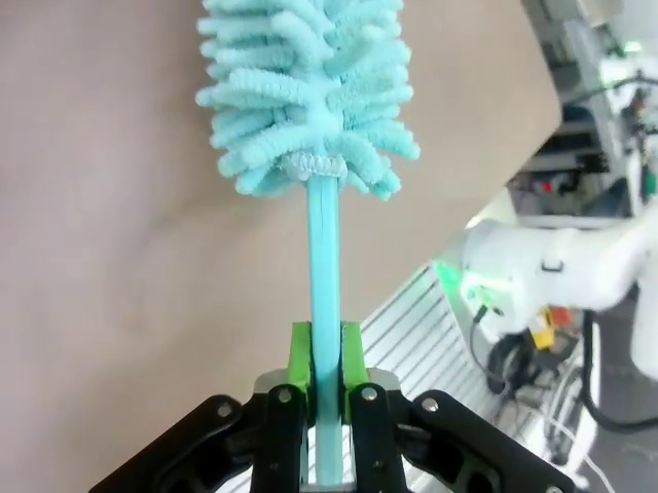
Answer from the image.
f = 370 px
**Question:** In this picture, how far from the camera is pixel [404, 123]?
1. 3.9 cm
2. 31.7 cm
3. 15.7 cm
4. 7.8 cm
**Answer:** 2.

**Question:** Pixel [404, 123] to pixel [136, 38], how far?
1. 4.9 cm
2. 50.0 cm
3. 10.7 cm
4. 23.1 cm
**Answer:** 4.

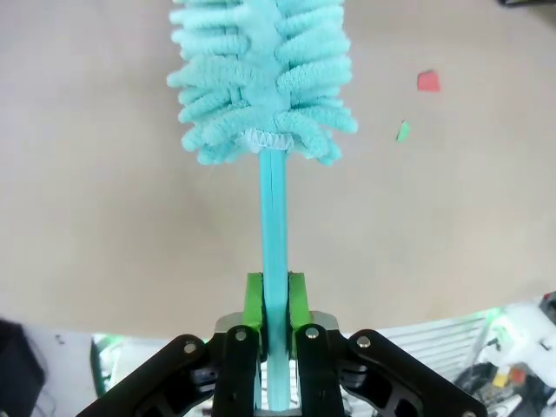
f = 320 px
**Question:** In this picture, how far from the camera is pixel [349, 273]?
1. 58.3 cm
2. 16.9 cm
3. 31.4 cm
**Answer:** 3.

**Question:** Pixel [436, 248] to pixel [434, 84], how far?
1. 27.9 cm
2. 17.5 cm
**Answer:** 2.

